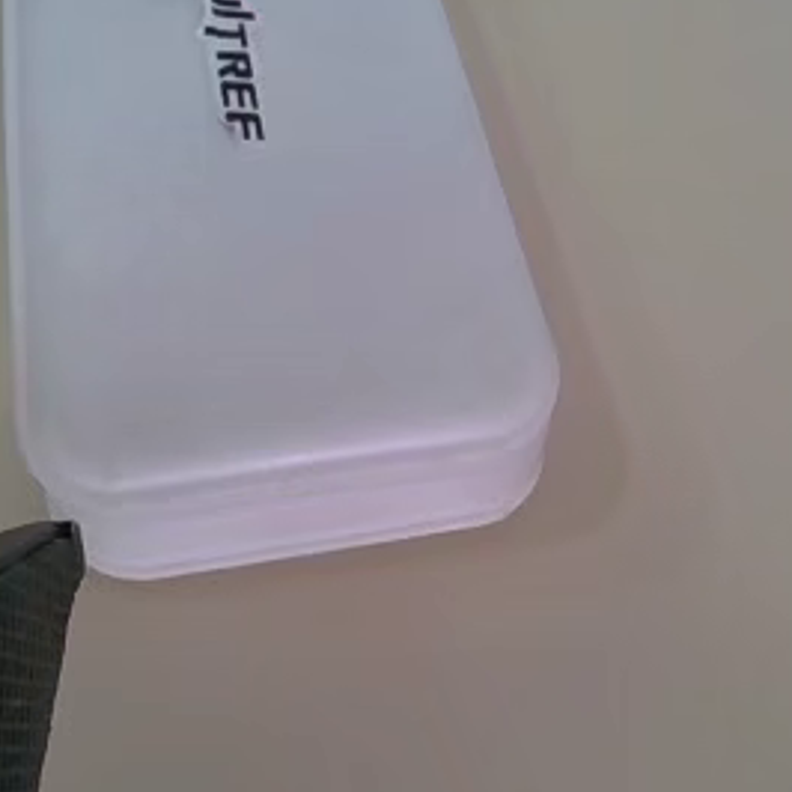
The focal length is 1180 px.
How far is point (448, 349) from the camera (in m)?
0.167
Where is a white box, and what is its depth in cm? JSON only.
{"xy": [284, 346], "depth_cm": 16.6}
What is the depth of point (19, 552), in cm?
8.8
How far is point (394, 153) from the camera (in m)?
0.185
